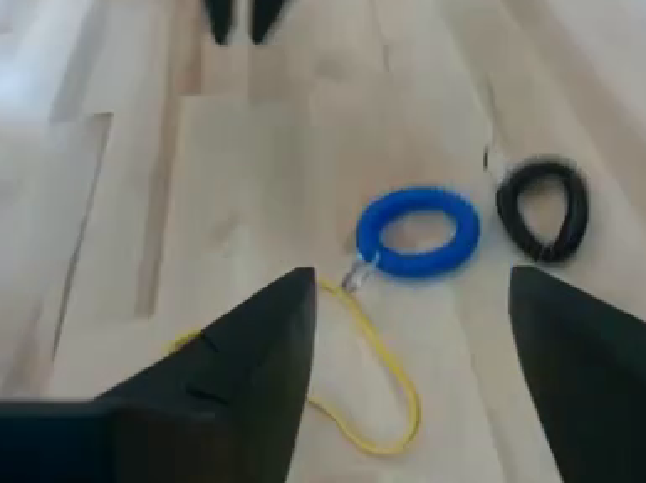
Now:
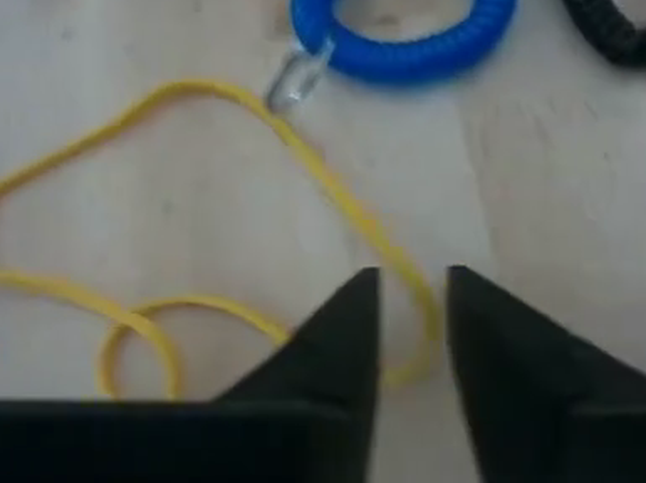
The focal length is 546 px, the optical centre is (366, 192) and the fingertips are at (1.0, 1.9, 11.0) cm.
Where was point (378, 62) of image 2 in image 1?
[405, 265]
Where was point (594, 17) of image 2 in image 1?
[523, 238]
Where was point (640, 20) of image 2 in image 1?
[549, 239]
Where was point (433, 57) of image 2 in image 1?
[435, 262]
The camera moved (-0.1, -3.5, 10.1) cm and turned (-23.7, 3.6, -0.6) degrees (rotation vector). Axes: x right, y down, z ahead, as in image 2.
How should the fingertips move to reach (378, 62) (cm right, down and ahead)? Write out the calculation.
In image 1: (405, 265)
Lens distortion: small, but the point shifts too little to triangulate reliably
Depth by eye ≈ 12.9 cm
Right of the camera = (x − centre x) × depth ÷ focal length = (378 − 366) × 12.9 ÷ 546 = 0.3 cm
Down from the camera = (y − centre y) × depth ÷ focal length = (62 − 192) × 12.9 ÷ 546 = -3.1 cm
Offset = (right, down, depth) − fingertips = (0.3, -3.1, 12.9) − (1.0, 1.9, 11.0) = (-0.7, -5.0, 1.9) cm
Between the fingers? no
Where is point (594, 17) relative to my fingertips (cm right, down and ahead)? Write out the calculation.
In image 1: (523, 238)
Lens distortion: small
With the camera's turn undone = (523, 238) rotated by (23.7, -3.6, 0.6) degrees = (494, 8)
Disparity in x = 494 − 594 = -100 px
Pixels from centre = 494 − 366 = 128 px
Depth = (focal length × move right − pixels from centre × move ahead) ÷ disparity = (546 × (-0.1) − 128 × 10.1) ÷ (-100) = (-54.6 − 1292.8) ÷ (-100) = -1347.4 ÷ (-100) = 13.5 cm
Right of the camera = (x − centre x) × depth ÷ focal length = (594 − 366) × 13.5 ÷ 546 = 5.6 cm
Down from the camera = (y − centre y) × depth ÷ focal length = (17 − 192) × 13.5 ÷ 546 = -4.3 cm
Offset = (right, down, depth) − fingertips = (5.6, -4.3, 13.5) − (1.0, 1.9, 11.0) = (4.6, -6.2, 2.5) cm
Between the fingers? no
